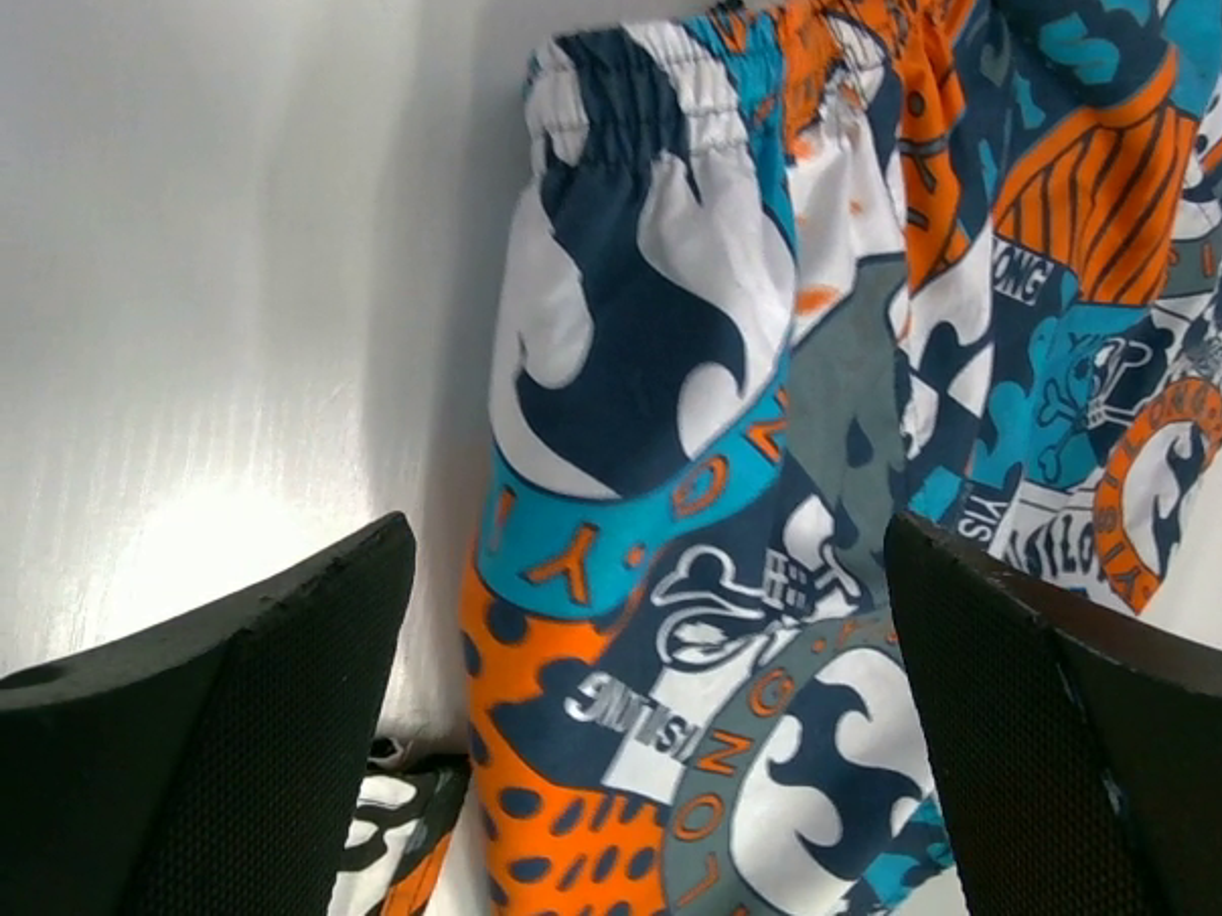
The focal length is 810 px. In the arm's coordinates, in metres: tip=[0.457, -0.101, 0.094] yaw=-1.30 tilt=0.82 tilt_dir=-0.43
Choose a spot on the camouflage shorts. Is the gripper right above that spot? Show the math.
Camouflage shorts: pixel (398, 835)
Where the gripper would land: (585, 506)
Offset right in the image ≈ -0.030 m
Offset up in the image ≈ -0.110 m
Image right, in the arm's axes = (cos(yaw), sin(yaw)) = (cos(-1.30), sin(-1.30)) = (0.267, -0.964)
Image up, in the arm's axes = (-sin(yaw), cos(yaw)) = (0.964, 0.267)
Move = offset right × image right + offset up × image up = -0.030 × (0.267, -0.964) + (-0.110) × (0.964, 0.267) = (-0.114, 0.000) m
New position = tip + move = (0.457, -0.101) + (-0.114, 0.000) = (0.343, -0.101) m
Distance to move = √((-0.114)² + 0.000²) = 0.114 m
Lined up (within 0.02 m)? 0.114 ≥ 0.02, so no
